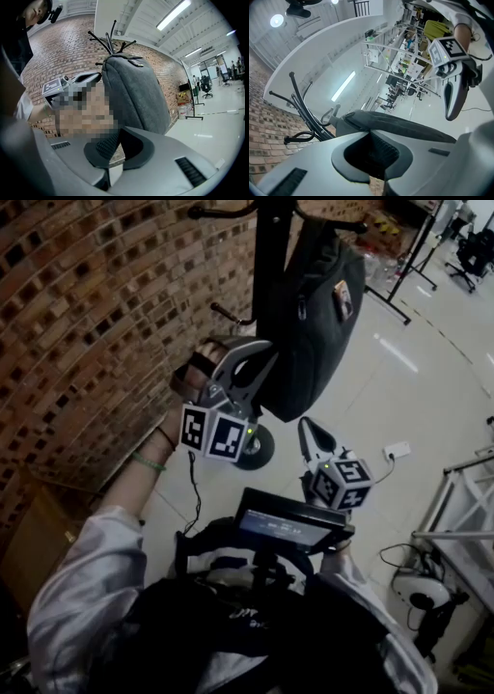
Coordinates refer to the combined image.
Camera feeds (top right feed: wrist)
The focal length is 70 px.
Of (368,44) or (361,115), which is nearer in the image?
(361,115)

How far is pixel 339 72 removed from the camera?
77.21 inches

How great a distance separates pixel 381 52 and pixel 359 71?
2.090m

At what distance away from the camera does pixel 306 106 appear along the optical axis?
127.3 cm

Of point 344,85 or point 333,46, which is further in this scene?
point 344,85

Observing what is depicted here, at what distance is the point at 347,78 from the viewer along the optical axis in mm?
1814

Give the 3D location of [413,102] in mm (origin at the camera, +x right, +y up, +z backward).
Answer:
(1741, -200, -2485)

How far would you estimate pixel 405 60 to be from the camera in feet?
3.612

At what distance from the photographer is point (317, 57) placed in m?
0.871

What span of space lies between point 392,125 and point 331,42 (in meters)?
1.668

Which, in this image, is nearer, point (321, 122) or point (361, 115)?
point (361, 115)

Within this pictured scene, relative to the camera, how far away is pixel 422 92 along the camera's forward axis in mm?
1866

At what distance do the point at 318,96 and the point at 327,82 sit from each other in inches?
18.83

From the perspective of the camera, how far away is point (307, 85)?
1.133 meters

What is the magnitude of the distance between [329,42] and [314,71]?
2.392ft

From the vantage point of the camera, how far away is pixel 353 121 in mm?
136

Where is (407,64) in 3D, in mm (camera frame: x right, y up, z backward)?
(687, 630, -1114)
